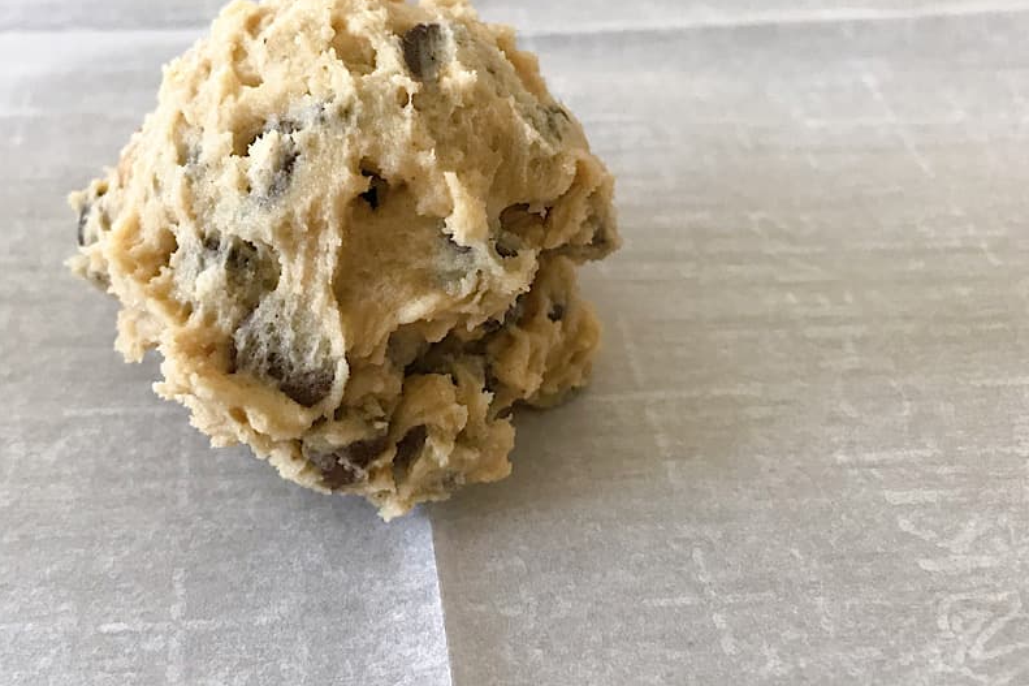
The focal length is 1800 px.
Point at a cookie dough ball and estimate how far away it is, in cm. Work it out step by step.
Position in the image: (355, 238)
Opposite edges: (203, 39), (511, 443)
Size in the image = √((511 − 203)² + (443 − 39)²) = 508 px
Actual size ≈ 4.6 cm
Depth = focal length × actual size / size in the image = 1800 × 4.6 / 508 = 16.3 cm
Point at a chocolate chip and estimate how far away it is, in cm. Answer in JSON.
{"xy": [277, 363], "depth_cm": 16.1}
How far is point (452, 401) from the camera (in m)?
0.164
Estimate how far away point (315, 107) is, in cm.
16.1
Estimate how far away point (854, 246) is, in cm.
19.8
